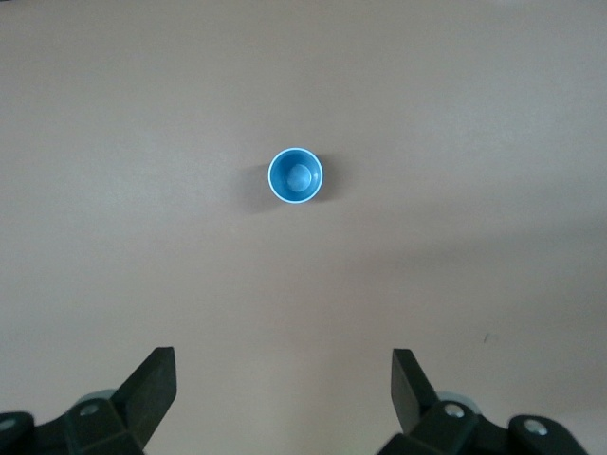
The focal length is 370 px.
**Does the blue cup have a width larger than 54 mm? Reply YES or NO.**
YES.

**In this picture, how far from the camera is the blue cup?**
Approximately 592 mm.

